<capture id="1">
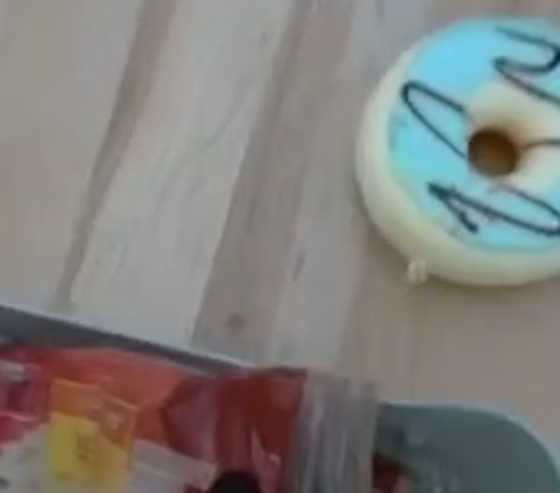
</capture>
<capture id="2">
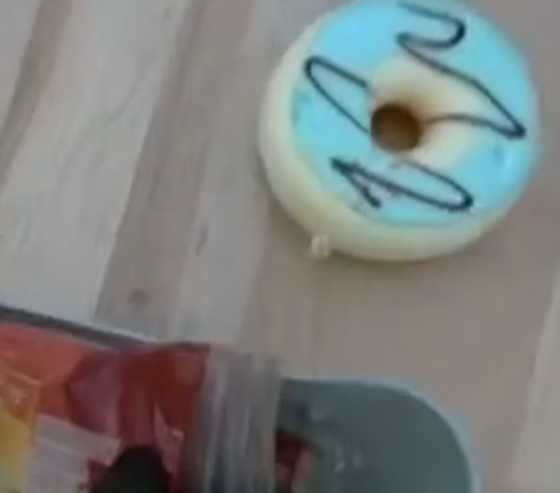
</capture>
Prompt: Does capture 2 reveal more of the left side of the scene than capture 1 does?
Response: no

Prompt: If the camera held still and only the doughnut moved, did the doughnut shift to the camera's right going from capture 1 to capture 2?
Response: no

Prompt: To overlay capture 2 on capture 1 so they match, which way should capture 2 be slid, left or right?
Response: right

